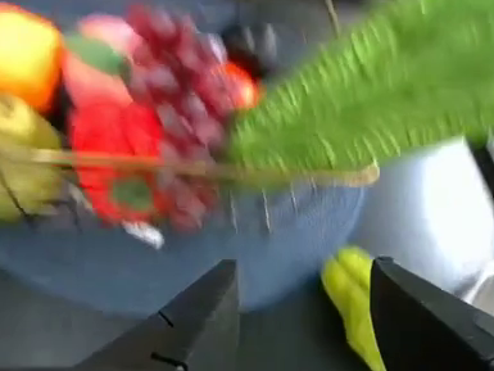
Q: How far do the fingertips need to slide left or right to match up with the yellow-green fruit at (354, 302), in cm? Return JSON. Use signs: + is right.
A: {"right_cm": 4.7}
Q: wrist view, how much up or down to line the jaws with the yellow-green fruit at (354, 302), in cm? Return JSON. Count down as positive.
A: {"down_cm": 10.8}
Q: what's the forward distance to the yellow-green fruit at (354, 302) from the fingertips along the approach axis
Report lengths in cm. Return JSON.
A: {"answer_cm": 15.6}
